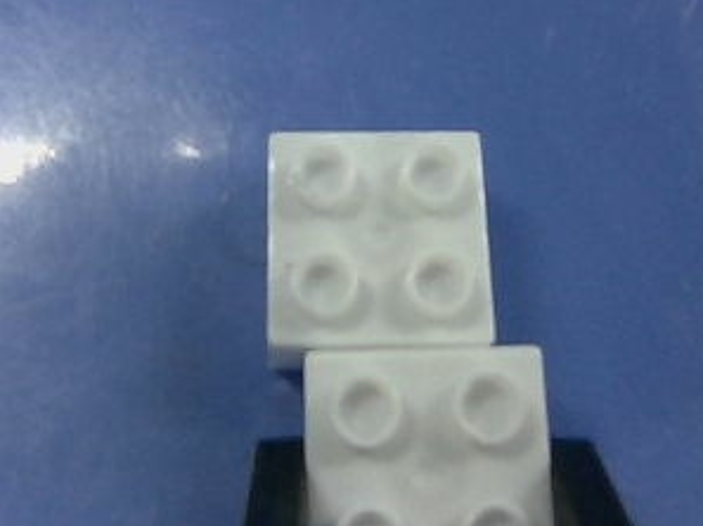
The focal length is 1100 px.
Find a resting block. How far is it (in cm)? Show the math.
Location: (377, 247)
Edge pixels: (269, 243), (487, 234)
Apparent size = sqrt((487 - 269)**2 + (243 - 234)**2) = 218 px
Physical size ~ 3.1 cm
Depth = focal length * physical size / apparent size = 1100 * 3.1 / 218 = 15.6 cm
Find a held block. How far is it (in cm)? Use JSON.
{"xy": [431, 479], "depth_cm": 14.5}
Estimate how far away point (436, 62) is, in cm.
19.3
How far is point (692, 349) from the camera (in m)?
0.175
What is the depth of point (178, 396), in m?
0.169
